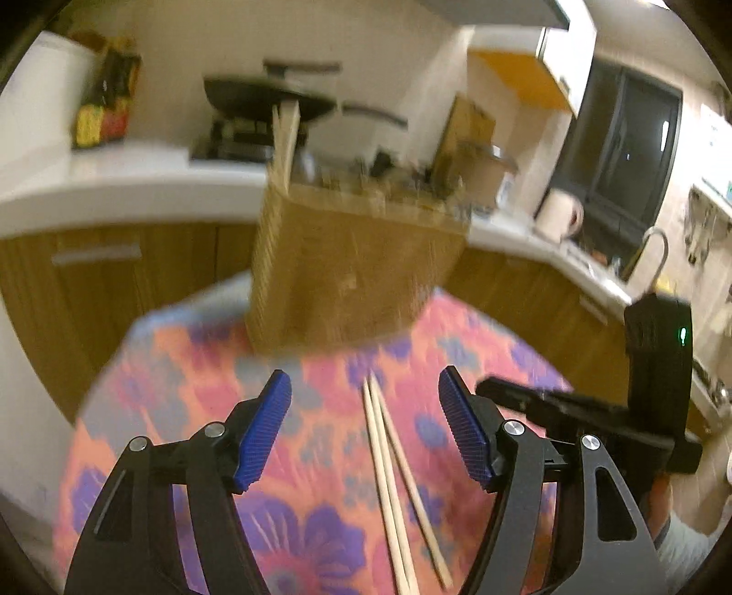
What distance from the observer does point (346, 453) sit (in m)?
0.184

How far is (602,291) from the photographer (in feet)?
2.324

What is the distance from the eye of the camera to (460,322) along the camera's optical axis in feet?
1.300

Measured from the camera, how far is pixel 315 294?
0.213 m

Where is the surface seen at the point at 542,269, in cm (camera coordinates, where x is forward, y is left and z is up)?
(92.0, -67.9, 13.2)

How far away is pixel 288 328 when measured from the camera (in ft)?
0.740

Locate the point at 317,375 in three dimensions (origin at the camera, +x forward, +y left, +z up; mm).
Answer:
(236, 42, -62)

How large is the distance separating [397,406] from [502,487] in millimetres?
185

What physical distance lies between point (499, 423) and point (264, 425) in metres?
0.080

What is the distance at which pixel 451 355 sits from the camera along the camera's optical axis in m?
0.324

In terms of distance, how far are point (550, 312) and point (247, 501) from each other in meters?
1.105

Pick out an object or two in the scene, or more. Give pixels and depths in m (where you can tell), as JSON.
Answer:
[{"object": "sink", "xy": [665, 251]}, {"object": "black wok", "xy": [270, 99], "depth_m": 0.391}, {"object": "white kitchen counter", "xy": [114, 188]}, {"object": "flowered tablecloth", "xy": [311, 481], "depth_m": 0.157}, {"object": "wooden utensil holder", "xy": [352, 270], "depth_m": 0.213}]

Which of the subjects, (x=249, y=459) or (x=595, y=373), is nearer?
(x=249, y=459)

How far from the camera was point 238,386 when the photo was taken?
196 mm

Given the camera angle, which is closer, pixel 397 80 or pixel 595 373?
pixel 595 373

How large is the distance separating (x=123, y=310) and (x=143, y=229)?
131 millimetres

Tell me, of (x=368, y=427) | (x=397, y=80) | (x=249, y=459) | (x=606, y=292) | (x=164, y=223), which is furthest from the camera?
(x=397, y=80)

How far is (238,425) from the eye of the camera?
0.078m
